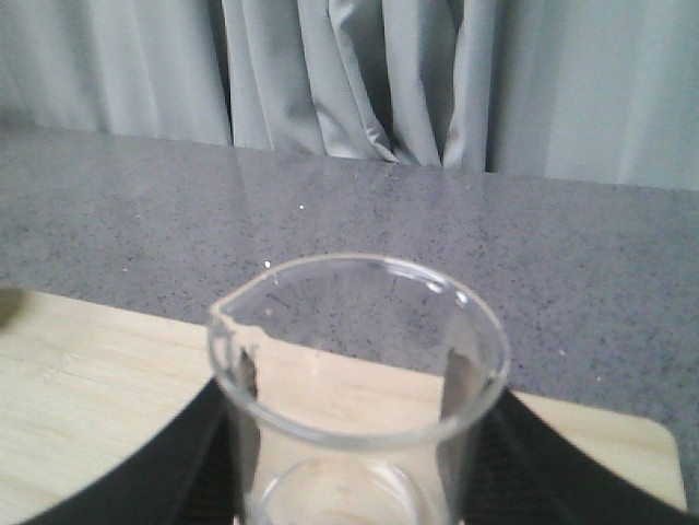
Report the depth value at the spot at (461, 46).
About 46.5 cm from the camera.
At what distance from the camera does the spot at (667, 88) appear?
Approximately 41.8 cm.
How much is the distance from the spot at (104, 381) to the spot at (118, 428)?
roughly 3.1 cm
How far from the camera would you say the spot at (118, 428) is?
The camera is 20.0 cm from the spot at (118, 428).
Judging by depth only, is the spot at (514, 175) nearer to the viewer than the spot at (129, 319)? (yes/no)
No
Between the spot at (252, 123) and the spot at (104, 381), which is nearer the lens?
It looks like the spot at (104, 381) is nearer.
